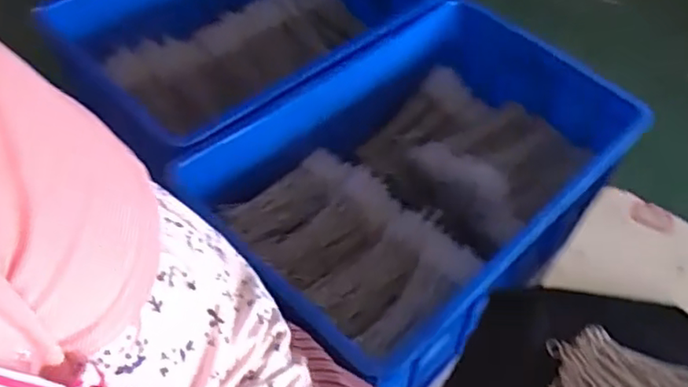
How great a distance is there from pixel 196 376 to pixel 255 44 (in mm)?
978

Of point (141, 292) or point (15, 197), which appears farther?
point (141, 292)

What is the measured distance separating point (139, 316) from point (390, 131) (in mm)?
831

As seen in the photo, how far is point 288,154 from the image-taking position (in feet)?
3.18

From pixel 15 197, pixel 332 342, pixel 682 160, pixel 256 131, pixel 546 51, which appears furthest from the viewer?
pixel 682 160

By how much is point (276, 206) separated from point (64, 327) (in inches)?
26.70

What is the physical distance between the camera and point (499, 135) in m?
1.06

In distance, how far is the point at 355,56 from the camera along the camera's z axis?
95.7cm

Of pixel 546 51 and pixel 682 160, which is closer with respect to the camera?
pixel 546 51

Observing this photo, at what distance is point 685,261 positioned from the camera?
1.740 ft

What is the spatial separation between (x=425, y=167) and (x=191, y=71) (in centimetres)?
49.2

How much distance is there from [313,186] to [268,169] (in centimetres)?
7.2

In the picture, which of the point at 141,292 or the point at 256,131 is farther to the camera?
the point at 256,131

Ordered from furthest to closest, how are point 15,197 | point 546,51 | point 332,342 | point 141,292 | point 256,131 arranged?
point 546,51 > point 256,131 > point 332,342 > point 141,292 > point 15,197

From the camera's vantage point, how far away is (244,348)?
1.091 ft

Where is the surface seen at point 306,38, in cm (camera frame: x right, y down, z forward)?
(-7.3, -30.7, 123.5)

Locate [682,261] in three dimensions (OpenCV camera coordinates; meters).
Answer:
(0.302, 0.061, 0.530)

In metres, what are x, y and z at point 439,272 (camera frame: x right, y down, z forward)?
(0.131, 0.107, 0.842)

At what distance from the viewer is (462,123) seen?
1074mm

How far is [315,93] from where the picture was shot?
0.92 metres

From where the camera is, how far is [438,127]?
42.60 inches

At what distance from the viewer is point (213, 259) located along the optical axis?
1.059 ft

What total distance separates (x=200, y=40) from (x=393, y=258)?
0.63 metres
